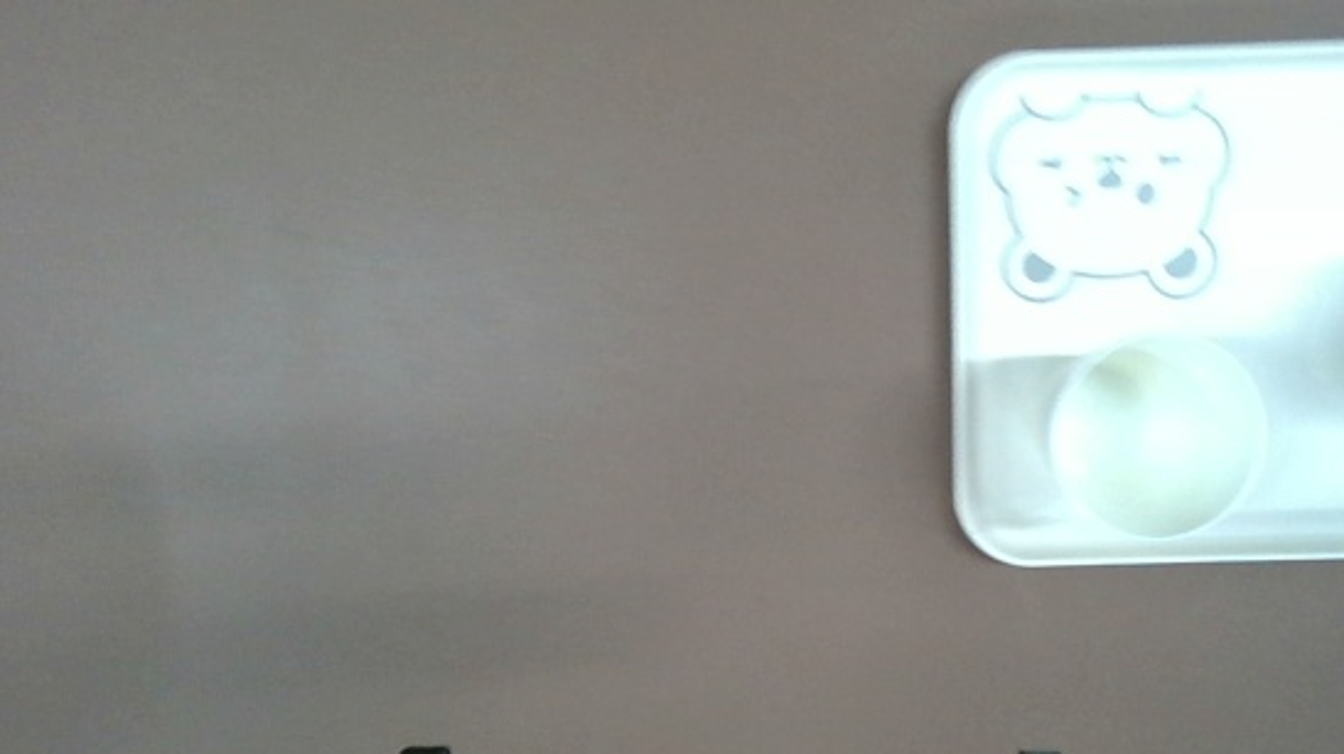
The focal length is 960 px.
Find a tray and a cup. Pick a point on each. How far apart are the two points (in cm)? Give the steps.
Tray: at (1308, 185), depth ≈ 41.1 cm
Cup: at (1160, 418), depth ≈ 42.4 cm
Gap in the image plane ≈ 11.8 cm
Depth gap = 42.4 − 41.1 = 1.3 cm
Total distance = √(gap in the image plane² + depth gap²) = √(11.8² + 1.3²) = 11.9 cm
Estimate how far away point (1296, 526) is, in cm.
42.6
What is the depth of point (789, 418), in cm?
43.3
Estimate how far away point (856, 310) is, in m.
0.427
